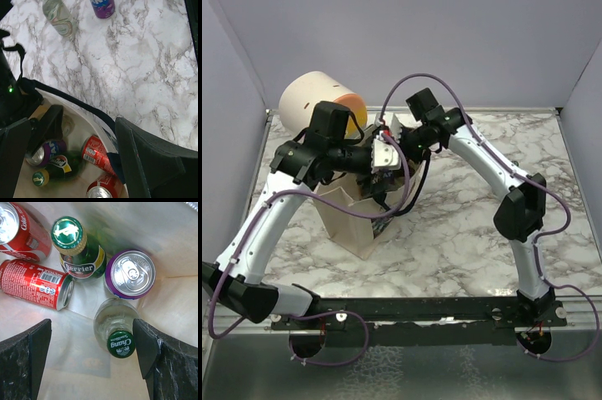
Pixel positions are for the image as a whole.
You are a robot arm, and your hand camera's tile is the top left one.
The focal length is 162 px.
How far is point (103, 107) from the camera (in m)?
0.458
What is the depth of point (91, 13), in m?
0.527
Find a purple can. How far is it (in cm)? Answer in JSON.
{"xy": [102, 7], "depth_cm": 45.9}
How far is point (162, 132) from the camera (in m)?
0.396
